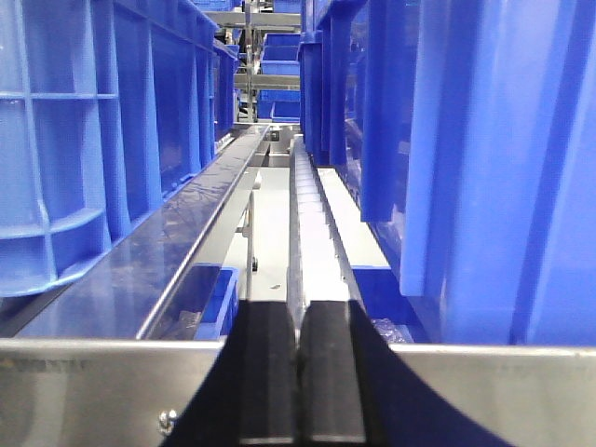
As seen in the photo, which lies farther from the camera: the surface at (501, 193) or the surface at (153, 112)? The surface at (153, 112).
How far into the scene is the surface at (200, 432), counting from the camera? Roughly 2.6 in.
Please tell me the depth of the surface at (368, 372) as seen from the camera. Roughly 3.1 in.
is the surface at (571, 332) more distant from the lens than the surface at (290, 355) Yes.
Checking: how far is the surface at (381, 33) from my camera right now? Roughly 10.1 in.
